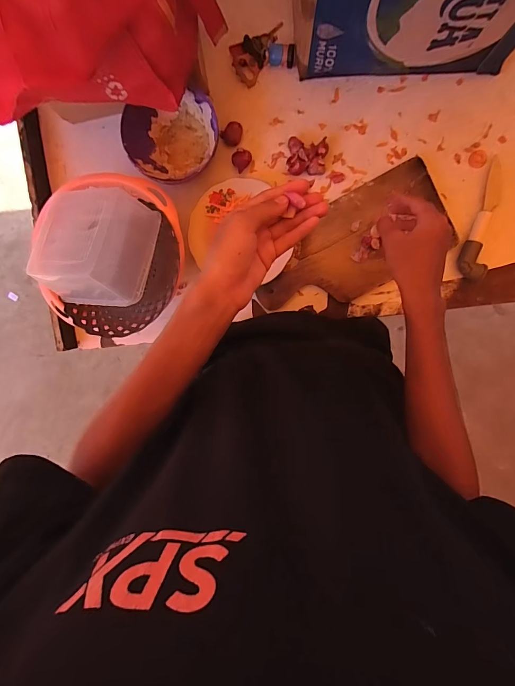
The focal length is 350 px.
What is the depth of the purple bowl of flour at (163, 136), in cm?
57.5
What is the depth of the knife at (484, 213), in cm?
57.8
